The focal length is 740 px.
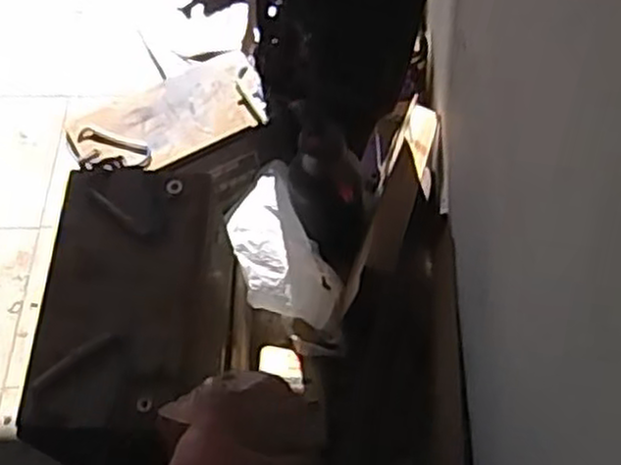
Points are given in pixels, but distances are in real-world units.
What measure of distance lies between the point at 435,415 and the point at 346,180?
367 mm

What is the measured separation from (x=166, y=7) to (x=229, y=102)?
0.513 meters

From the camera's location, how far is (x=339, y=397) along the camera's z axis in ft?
3.711

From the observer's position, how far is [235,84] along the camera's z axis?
1.236 metres

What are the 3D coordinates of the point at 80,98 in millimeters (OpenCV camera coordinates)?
(-448, -260, 1511)

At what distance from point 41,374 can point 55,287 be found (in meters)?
0.109

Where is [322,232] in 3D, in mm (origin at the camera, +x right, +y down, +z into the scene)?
(20, 0, 1219)

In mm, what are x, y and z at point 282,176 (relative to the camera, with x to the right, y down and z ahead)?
(-46, -92, 1232)

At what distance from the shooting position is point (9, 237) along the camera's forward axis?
4.499 ft

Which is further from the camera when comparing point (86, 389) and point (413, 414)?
point (413, 414)

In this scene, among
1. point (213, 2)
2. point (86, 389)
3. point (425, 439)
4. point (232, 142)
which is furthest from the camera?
point (213, 2)

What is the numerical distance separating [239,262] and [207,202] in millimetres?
303

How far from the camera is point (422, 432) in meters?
1.055

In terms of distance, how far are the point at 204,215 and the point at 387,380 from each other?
418 mm

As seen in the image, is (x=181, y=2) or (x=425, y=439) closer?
(x=425, y=439)

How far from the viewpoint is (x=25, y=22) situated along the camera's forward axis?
168.4 cm

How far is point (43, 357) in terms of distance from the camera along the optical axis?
809 millimetres

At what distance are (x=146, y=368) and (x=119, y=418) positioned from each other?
0.201 ft

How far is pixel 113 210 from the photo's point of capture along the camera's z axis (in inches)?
34.03

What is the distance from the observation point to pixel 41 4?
5.568 ft

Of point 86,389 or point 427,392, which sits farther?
point 427,392

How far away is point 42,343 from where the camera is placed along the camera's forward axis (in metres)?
0.820

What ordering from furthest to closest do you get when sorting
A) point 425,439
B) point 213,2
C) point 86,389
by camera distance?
point 213,2 > point 425,439 > point 86,389
